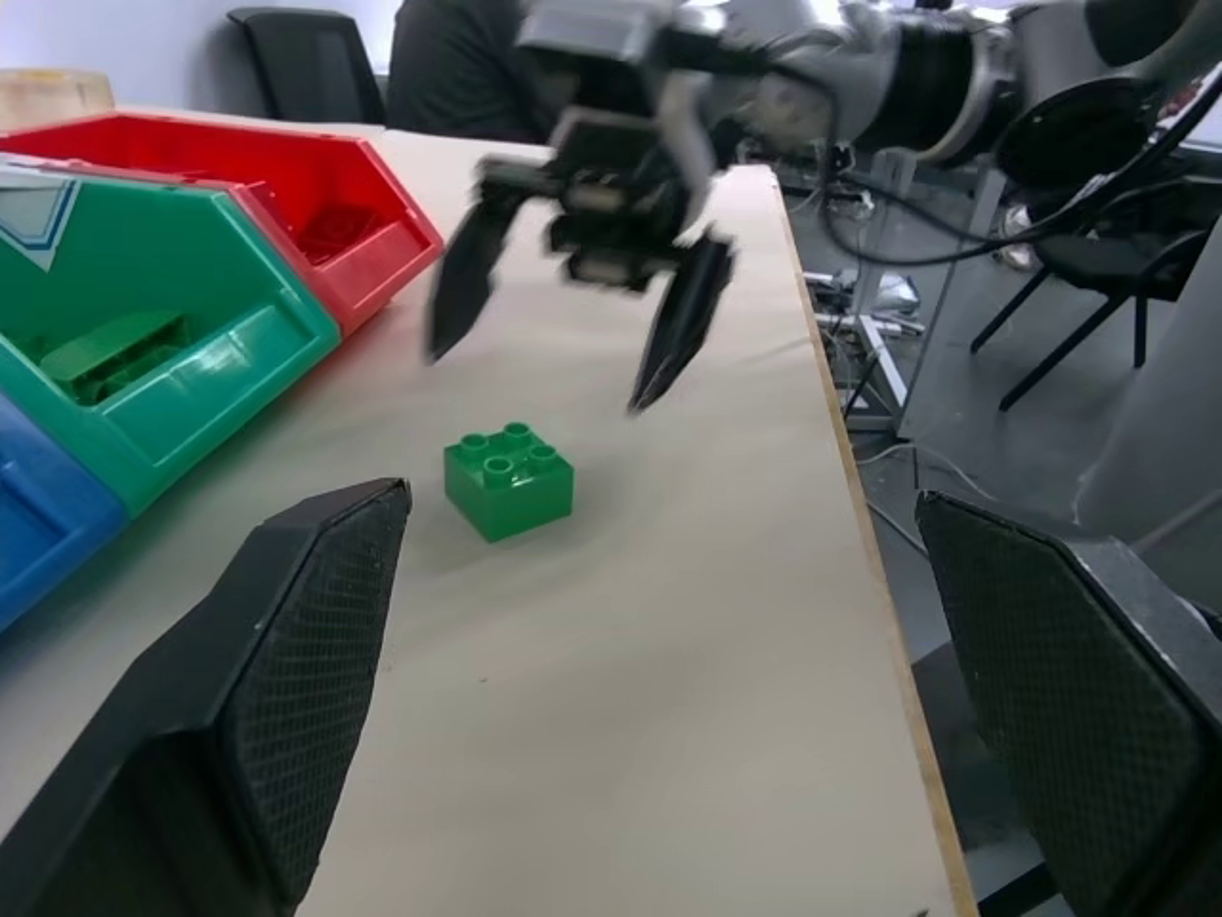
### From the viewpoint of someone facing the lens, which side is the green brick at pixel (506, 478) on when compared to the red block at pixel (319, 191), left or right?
Left.

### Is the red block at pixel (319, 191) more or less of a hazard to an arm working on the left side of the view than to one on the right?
More.

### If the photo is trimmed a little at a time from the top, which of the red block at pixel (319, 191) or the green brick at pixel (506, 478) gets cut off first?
The red block.

